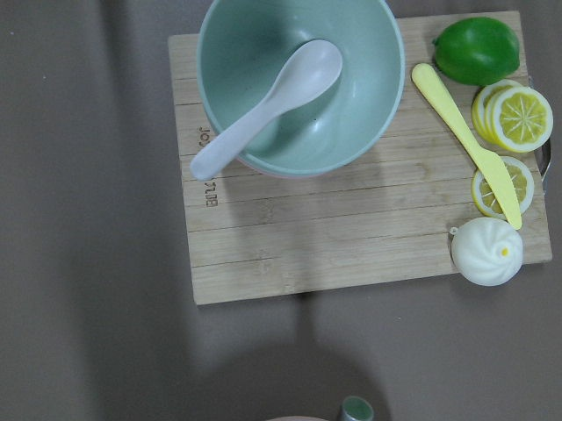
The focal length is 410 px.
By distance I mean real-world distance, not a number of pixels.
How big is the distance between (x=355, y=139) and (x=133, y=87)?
20.9 centimetres

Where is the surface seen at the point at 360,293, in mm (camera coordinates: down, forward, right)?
(77, 369, 72)

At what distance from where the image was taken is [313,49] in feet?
0.99

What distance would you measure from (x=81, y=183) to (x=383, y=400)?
1.093 feet

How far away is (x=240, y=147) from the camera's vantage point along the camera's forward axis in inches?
9.97

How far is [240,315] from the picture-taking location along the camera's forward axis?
362mm

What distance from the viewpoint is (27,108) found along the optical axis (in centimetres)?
35.6

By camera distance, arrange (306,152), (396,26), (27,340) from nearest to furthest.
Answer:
1. (396,26)
2. (306,152)
3. (27,340)

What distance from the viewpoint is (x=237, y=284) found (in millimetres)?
356

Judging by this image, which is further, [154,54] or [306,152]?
[154,54]

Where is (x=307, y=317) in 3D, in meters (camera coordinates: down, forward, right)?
(0.098, 0.365, 0.024)

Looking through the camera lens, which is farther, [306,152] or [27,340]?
[27,340]

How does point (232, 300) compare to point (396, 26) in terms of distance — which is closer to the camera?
point (396, 26)

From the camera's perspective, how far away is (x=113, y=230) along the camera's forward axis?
0.36 meters

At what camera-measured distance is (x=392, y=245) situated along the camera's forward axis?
0.37 metres

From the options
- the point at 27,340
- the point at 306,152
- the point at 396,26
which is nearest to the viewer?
the point at 396,26

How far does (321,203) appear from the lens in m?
0.36

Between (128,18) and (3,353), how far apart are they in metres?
0.31

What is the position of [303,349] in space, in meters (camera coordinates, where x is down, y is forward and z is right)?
(0.127, 0.364, 0.020)

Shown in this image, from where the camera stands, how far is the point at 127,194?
0.36 meters

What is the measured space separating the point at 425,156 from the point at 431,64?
86 millimetres

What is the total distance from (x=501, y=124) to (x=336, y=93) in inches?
6.50

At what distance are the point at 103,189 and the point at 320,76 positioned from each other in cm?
21.1
